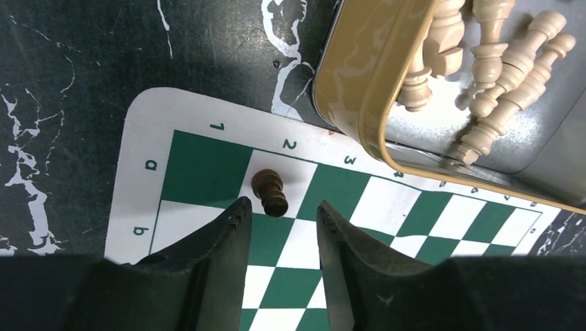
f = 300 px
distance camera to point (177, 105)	0.128 m.
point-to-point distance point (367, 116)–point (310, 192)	0.077 m.
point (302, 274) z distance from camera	0.197 m.
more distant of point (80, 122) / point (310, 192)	Point (310, 192).
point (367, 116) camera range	0.100 m.
